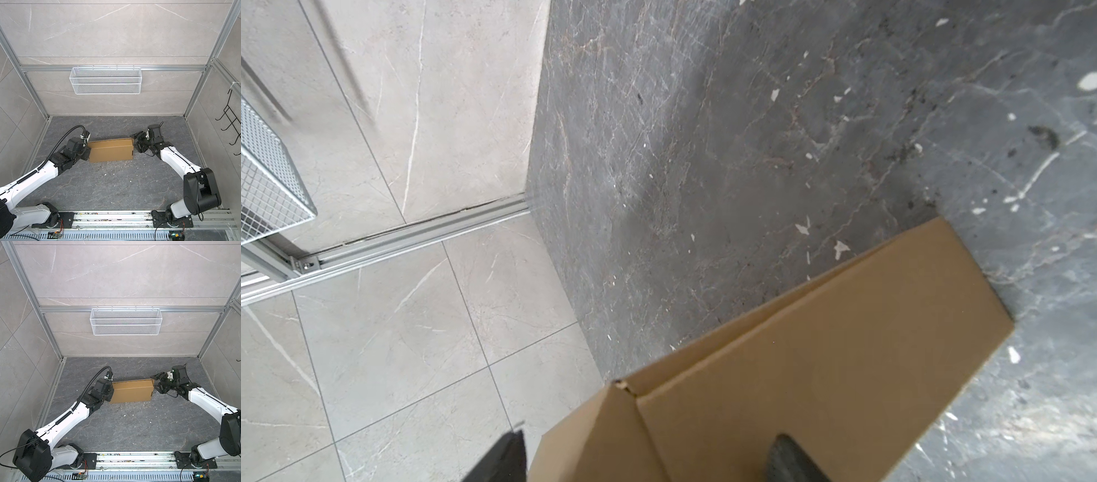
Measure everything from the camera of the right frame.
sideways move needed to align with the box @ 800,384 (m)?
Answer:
right by 0.045 meters
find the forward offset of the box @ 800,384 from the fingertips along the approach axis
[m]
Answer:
0.022 meters
